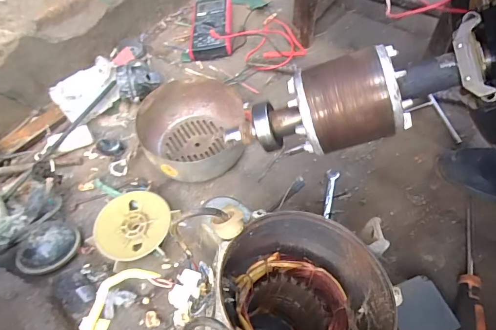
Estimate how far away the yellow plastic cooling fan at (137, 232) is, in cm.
54.6
